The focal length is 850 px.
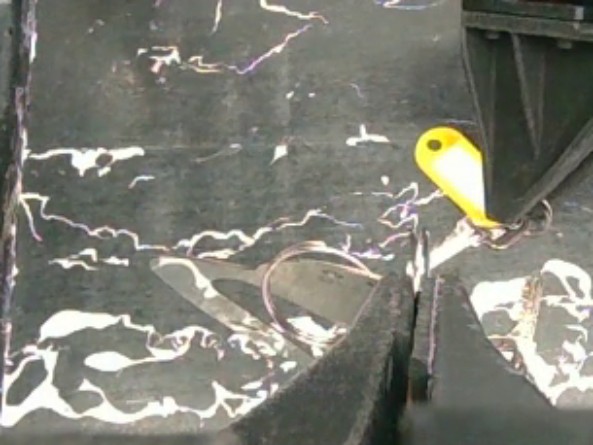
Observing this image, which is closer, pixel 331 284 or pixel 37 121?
pixel 331 284

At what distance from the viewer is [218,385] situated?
315mm

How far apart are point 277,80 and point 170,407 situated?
0.439ft

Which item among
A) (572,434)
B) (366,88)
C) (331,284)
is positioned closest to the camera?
(572,434)

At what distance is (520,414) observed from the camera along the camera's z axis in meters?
0.034

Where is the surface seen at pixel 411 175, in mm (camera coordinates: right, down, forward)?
(47, -19, 336)

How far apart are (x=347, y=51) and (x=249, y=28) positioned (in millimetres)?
42

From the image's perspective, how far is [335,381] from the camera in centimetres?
9.6

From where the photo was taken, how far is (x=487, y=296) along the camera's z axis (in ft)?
1.045

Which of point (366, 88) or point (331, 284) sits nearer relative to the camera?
point (331, 284)

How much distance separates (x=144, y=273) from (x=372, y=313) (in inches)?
8.61

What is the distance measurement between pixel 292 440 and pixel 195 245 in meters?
0.257

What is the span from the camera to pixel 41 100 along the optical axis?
0.355m

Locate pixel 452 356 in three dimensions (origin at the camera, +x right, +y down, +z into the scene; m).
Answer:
(0.019, 0.016, 0.100)

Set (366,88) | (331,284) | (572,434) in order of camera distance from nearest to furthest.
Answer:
(572,434) < (331,284) < (366,88)

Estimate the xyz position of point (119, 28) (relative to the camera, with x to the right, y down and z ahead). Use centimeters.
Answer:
(-7.0, -8.0, 36.3)

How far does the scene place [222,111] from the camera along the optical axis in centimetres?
34.9

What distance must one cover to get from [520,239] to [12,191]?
0.195 meters

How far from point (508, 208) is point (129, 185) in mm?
146

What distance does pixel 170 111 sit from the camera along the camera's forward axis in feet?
1.149

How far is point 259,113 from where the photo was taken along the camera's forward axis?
34.8 cm

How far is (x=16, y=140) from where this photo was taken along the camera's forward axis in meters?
0.352

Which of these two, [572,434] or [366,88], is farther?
[366,88]
